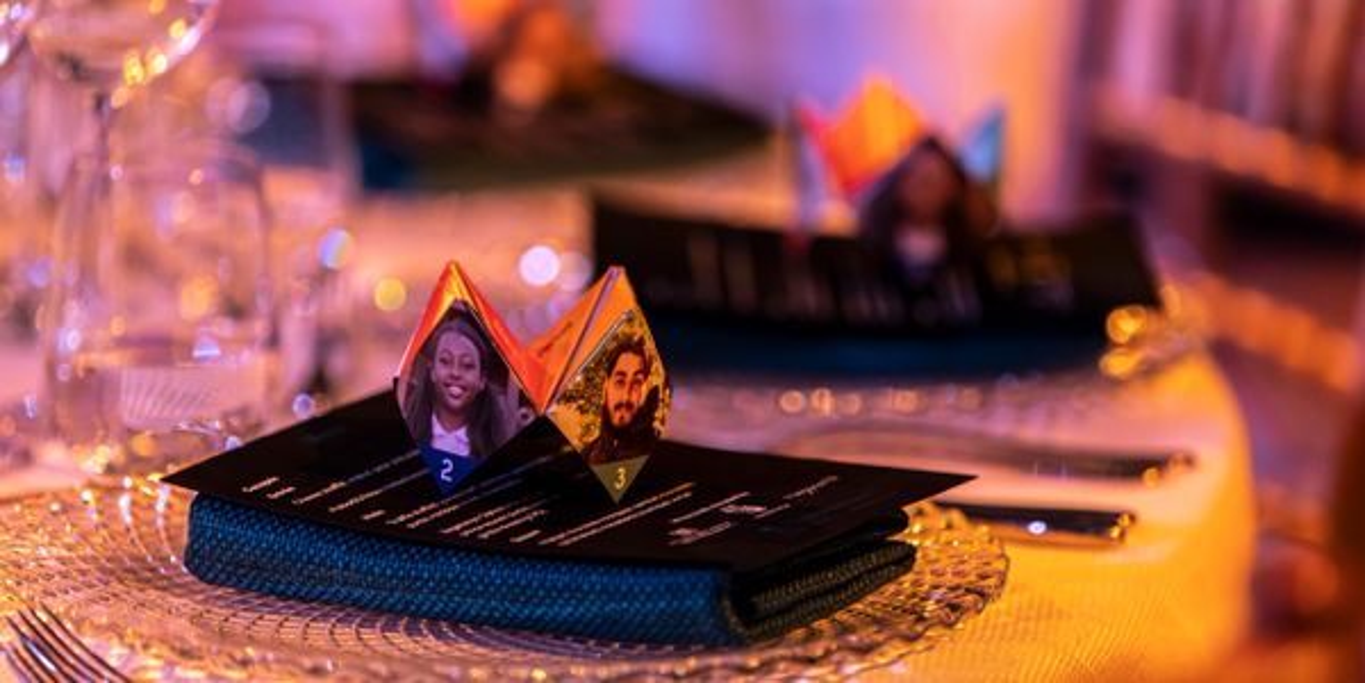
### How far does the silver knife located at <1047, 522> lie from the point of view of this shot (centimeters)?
The depth is 119.1 centimeters.

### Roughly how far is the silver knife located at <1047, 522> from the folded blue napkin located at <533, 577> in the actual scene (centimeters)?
About 24.5 centimeters.

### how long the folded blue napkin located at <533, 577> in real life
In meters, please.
That's around 0.220 meters.

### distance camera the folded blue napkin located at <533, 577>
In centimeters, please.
Approximately 102.1 centimeters.

